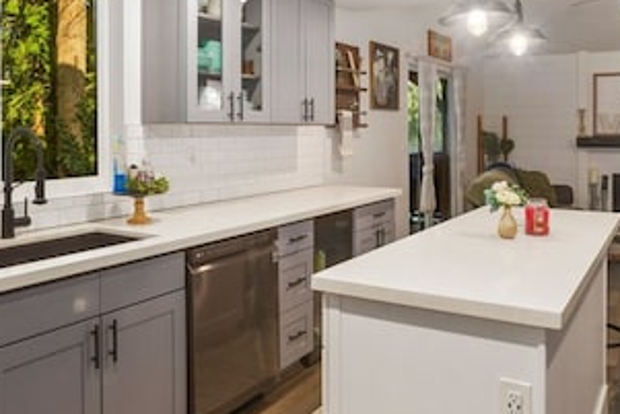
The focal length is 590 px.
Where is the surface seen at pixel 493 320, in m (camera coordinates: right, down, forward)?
(0.50, 0.30, 1.66)

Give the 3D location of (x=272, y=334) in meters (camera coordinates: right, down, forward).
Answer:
(-0.19, 0.64, 3.17)

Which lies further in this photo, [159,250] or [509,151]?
[509,151]

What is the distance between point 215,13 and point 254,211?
114cm

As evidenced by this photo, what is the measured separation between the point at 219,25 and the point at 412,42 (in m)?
3.39

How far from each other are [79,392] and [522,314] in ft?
5.10

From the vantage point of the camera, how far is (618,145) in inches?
308

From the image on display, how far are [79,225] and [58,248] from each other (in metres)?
0.26

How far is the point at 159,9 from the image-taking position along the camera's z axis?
305 centimetres

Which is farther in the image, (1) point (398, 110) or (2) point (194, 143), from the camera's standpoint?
(1) point (398, 110)

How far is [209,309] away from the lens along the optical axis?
2.73 meters

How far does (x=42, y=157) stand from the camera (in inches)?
102

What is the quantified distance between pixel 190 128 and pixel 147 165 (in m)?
0.46

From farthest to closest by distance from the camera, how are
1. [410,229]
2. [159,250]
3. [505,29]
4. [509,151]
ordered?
[509,151]
[410,229]
[505,29]
[159,250]

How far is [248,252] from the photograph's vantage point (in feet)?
9.58

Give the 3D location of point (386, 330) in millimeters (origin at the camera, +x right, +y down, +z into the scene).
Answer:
(237, 370, 1872)

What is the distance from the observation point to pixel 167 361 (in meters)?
2.55

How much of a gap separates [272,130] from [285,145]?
183 millimetres

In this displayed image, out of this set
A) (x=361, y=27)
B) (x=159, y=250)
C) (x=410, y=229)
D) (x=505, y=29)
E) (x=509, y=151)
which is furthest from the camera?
(x=509, y=151)

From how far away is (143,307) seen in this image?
2403 millimetres

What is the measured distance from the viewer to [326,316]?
6.53 ft

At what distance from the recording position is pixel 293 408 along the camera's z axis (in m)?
3.15

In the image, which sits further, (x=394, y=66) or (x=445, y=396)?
(x=394, y=66)
